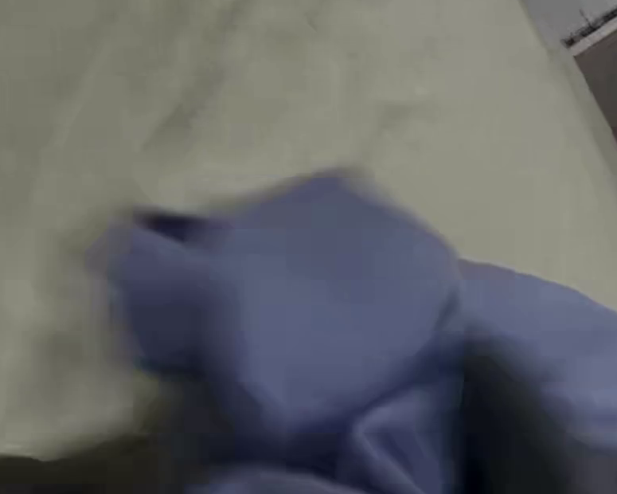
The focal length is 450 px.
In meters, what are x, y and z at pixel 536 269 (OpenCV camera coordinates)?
(0.146, 0.021, 0.273)

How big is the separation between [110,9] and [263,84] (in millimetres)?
60

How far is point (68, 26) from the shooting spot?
0.104 m

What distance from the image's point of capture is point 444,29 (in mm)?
326

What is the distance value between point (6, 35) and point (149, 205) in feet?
0.189

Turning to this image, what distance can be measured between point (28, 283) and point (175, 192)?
0.150 ft

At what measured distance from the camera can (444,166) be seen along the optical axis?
0.231 m

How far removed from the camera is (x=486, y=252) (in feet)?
0.751

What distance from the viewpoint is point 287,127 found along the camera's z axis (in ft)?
0.508

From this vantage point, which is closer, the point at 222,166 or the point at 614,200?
the point at 222,166

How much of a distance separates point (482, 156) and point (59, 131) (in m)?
0.252

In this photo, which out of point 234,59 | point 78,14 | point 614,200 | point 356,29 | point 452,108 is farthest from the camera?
point 614,200

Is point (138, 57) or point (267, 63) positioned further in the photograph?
point (267, 63)

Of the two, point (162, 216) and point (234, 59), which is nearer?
point (162, 216)

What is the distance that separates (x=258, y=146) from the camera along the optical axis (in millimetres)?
143

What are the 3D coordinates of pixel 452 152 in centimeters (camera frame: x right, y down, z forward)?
(8.2, -5.2, 24.5)

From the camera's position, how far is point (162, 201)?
0.372 ft

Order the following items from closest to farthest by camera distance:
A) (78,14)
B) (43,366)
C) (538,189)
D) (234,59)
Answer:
(43,366) → (78,14) → (234,59) → (538,189)

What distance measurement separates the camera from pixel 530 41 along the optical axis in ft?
2.106

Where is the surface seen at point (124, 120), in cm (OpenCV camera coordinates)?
(-4.9, -3.1, 11.1)

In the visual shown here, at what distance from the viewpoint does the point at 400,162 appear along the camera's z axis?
199mm

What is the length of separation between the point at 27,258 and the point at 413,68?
23.2 centimetres

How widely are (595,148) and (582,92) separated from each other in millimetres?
297
